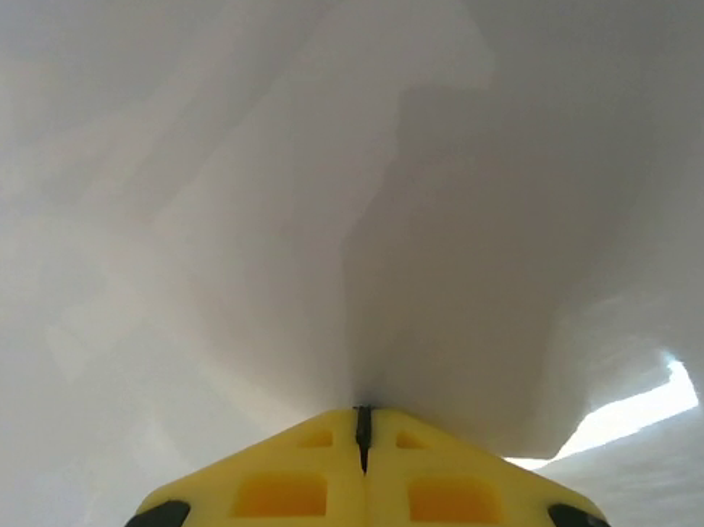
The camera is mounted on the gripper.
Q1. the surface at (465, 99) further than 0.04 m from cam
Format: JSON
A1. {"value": true}

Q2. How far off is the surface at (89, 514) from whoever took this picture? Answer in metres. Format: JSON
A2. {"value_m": 0.140}

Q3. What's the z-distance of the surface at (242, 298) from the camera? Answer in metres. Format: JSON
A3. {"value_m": 0.091}

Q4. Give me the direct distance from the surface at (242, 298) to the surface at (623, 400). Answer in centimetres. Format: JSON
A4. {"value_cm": 5.8}

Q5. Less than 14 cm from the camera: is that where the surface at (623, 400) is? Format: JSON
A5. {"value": true}

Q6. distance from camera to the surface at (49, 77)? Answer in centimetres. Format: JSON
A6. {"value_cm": 8.3}

